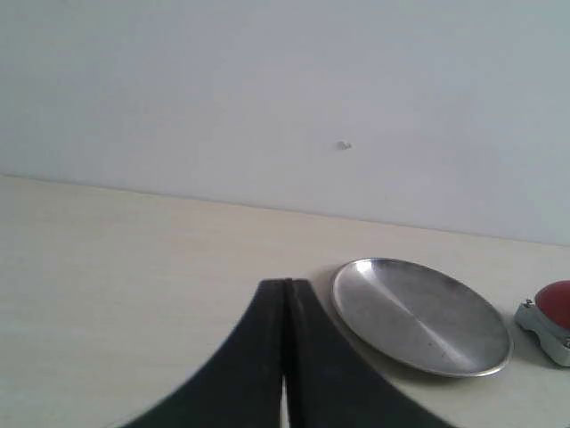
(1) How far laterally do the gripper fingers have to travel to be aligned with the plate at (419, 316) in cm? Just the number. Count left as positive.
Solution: -15
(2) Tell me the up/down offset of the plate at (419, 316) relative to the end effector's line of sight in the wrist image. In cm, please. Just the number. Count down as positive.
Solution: +23
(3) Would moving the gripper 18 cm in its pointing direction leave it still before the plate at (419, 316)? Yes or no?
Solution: yes
